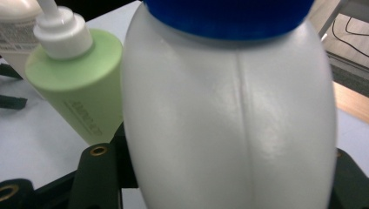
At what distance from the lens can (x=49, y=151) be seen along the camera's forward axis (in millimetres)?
298

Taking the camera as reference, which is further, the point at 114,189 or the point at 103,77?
the point at 103,77

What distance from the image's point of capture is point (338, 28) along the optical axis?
1610mm

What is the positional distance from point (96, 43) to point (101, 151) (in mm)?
116

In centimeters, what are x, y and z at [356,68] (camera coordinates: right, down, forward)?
(121.3, -25.3, 132.3)

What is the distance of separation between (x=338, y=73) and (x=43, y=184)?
1.658 metres

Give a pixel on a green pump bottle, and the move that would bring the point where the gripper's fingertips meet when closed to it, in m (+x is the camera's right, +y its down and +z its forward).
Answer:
(78,87), offset (-0.087, -0.019, 0.028)

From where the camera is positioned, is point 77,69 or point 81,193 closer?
point 81,193

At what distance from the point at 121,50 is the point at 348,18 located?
2.289 metres

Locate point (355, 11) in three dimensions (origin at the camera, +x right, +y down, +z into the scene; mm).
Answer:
(1143, -617, 1258)

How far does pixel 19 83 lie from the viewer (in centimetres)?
38.0

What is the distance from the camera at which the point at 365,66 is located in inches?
52.63

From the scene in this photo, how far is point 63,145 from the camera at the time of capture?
0.995 ft

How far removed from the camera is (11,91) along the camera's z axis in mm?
368

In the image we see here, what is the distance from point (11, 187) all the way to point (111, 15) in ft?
1.877

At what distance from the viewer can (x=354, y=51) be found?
4.699 ft

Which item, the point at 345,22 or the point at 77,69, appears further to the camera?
the point at 345,22

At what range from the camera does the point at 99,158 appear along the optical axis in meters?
0.070
